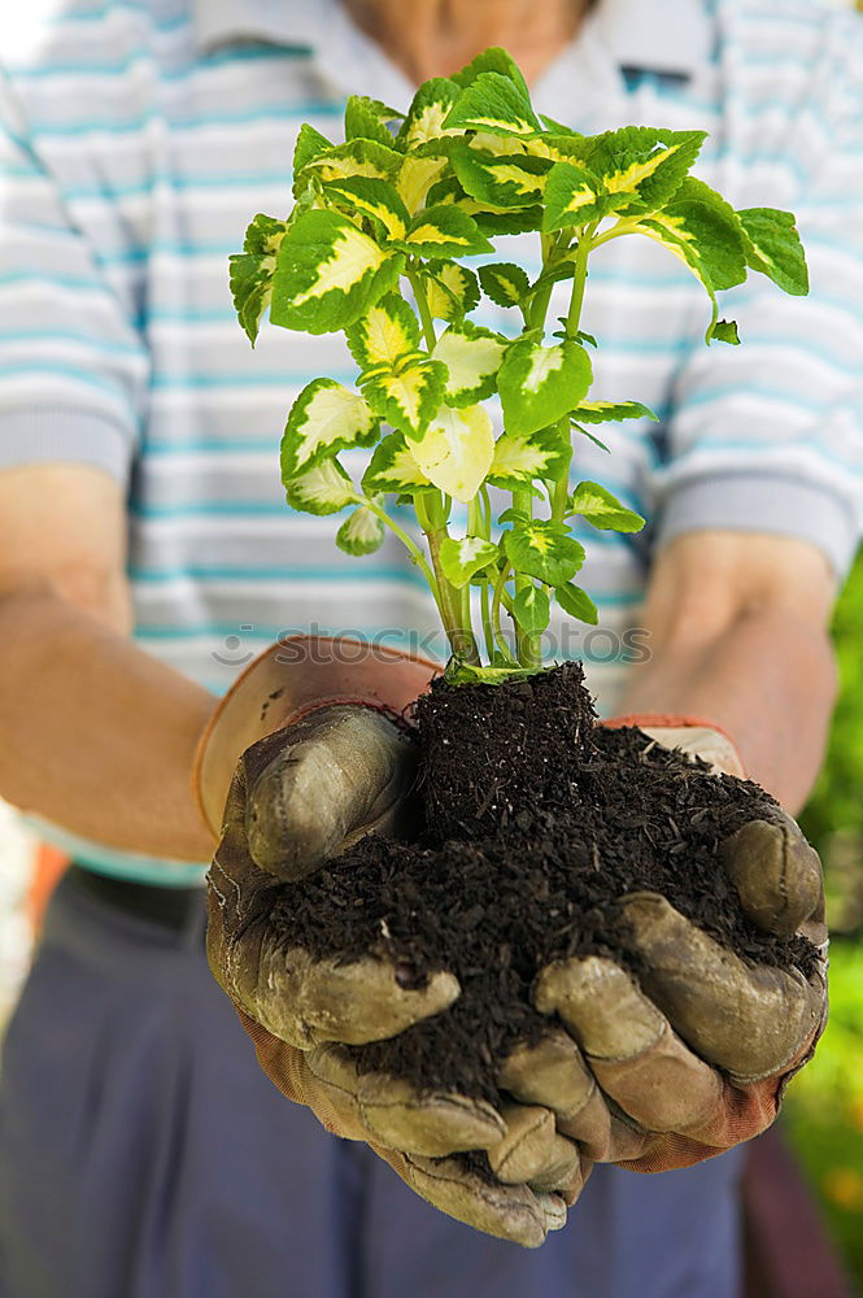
Of pixel (38, 404) and pixel (589, 1014), the more remote from the camera is pixel (38, 404).
Of the coleus plant located at (449, 361) and pixel (709, 541), the more remote from the camera is pixel (709, 541).
Of pixel (683, 776) and the gardening glove located at (364, 992), the more remote from the camera is pixel (683, 776).
